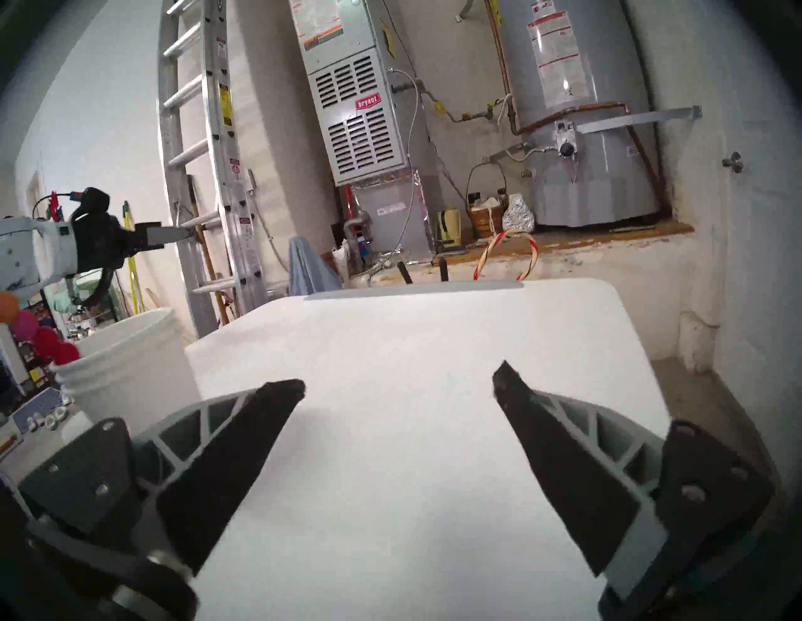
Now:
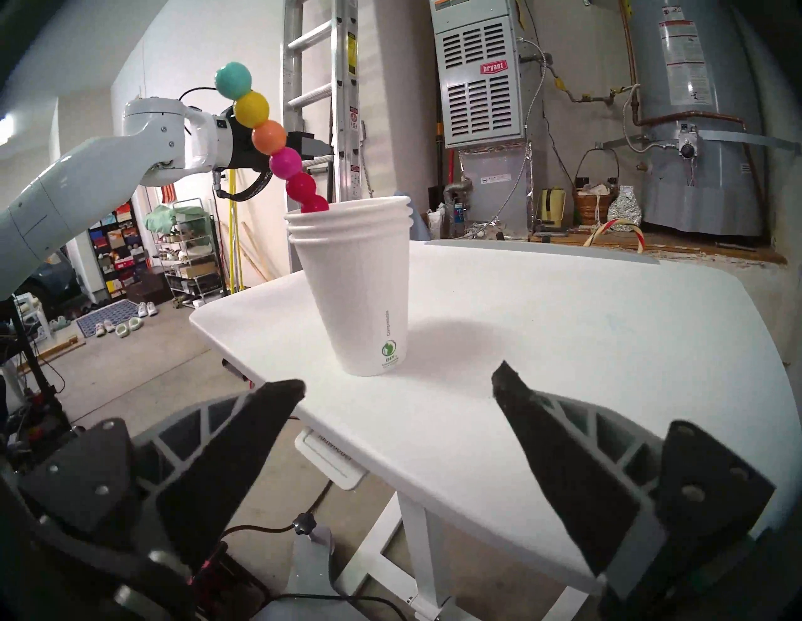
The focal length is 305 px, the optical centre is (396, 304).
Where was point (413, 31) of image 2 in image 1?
[290, 73]
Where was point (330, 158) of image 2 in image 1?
[218, 213]
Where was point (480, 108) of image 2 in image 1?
[361, 144]
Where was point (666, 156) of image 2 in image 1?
[547, 159]
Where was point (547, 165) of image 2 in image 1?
[440, 186]
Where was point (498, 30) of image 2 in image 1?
[367, 63]
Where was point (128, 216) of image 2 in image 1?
[39, 297]
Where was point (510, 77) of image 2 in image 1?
[385, 109]
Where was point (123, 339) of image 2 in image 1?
[53, 431]
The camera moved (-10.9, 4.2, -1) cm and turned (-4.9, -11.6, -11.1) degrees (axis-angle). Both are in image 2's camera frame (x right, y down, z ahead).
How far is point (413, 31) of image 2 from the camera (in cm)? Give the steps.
Match in image 1: (290, 73)
Lens distortion: too large to triangulate
Depth ≈ 153.7 cm
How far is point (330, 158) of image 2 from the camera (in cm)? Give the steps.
Match in image 1: (218, 213)
Lens distortion: too large to triangulate
Depth ≈ 128.9 cm
